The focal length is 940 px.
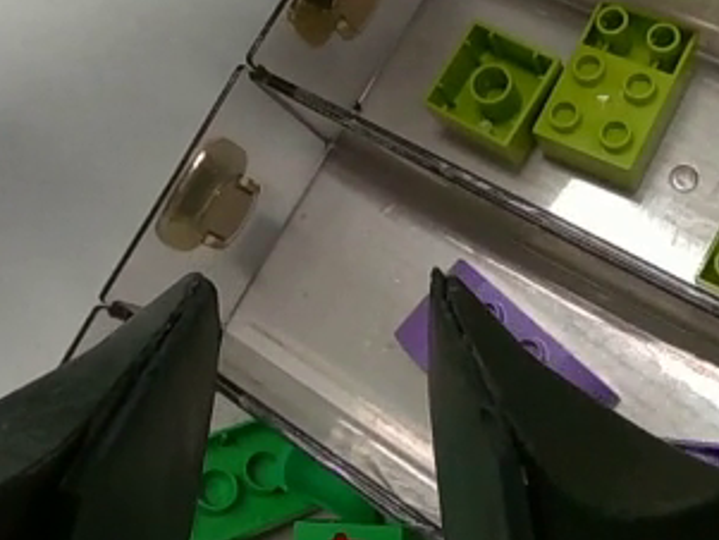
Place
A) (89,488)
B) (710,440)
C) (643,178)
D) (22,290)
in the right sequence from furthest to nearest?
(22,290), (643,178), (710,440), (89,488)

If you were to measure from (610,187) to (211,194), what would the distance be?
0.402 feet

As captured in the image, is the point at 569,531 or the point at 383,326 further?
the point at 383,326

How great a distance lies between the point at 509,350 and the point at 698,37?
0.20 meters

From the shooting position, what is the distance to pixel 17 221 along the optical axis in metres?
0.37

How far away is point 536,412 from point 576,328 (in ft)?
0.65

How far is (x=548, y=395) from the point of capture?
9.6cm

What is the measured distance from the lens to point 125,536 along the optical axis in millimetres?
95

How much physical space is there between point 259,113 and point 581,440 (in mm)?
213

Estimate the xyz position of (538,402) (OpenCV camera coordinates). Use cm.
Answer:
(1.8, 1.3, 9.4)

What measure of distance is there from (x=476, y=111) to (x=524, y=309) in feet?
0.21

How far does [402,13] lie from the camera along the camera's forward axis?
0.32 metres

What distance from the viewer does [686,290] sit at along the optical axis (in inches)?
8.57

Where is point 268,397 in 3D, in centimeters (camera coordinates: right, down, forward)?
(-3.0, 4.1, 31.3)

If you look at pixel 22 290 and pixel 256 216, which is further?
pixel 22 290

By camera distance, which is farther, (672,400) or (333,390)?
(333,390)

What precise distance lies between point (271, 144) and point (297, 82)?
0.02 metres

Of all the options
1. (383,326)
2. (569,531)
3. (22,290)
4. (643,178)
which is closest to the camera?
(569,531)

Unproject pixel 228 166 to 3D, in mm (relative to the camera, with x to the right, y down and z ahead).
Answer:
(-40, -32, 284)

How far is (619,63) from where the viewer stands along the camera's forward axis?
273 millimetres

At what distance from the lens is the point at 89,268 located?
0.35 m

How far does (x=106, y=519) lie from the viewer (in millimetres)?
88

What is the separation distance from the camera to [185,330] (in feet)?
0.40
